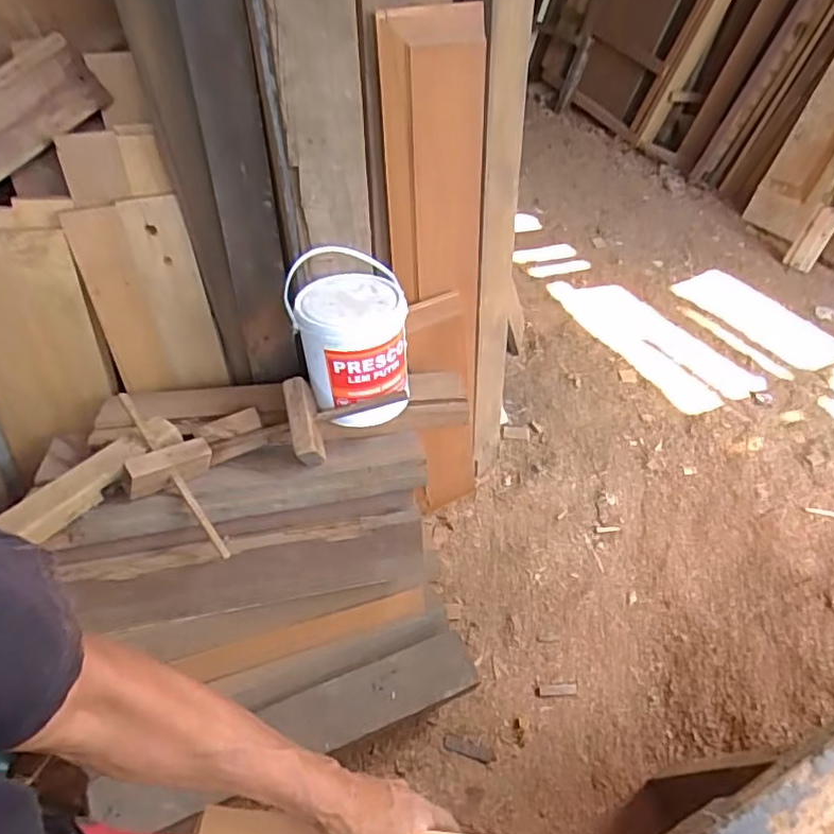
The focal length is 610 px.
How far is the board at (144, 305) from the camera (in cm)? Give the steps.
Opposite edges: (115, 202), (172, 389)
Physical span ≈ 36.6 cm
Span in the image = √((172 − 115)² + (389 − 202)²) = 195 px
Distance from the camera = focal length × physical span / span in the image = 610 × 36.6 / 195 = 114.5 cm
